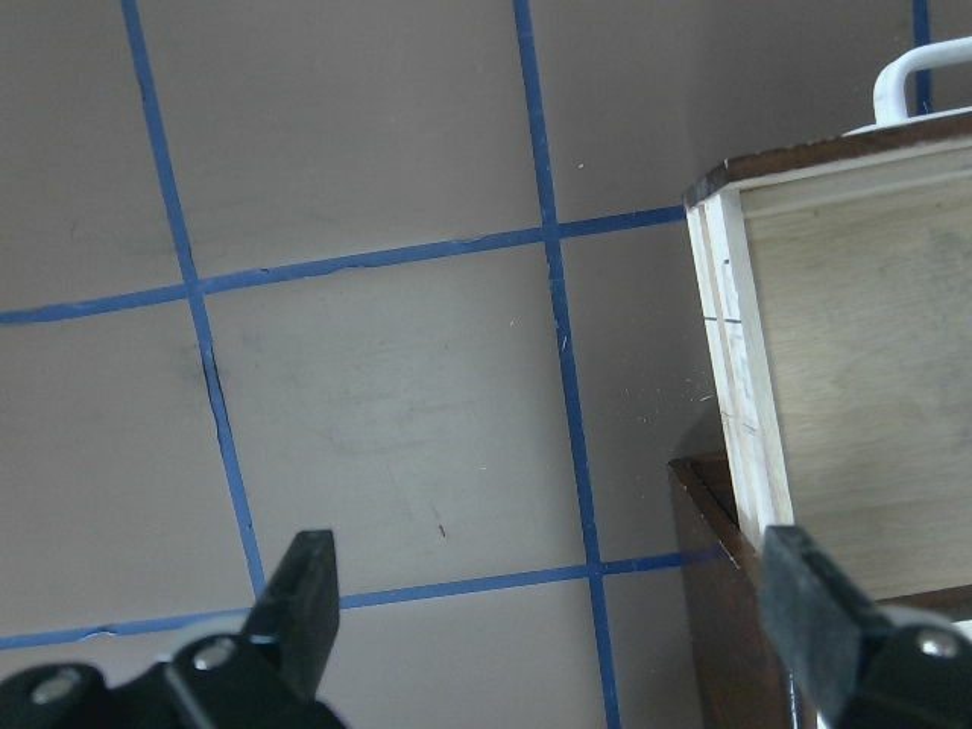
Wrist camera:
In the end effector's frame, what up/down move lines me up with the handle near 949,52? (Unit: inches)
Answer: Up 5.4in.
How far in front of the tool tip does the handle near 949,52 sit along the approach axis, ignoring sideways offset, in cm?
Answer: 17.4cm.
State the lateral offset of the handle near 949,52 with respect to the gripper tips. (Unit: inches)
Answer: Right 6.9in.
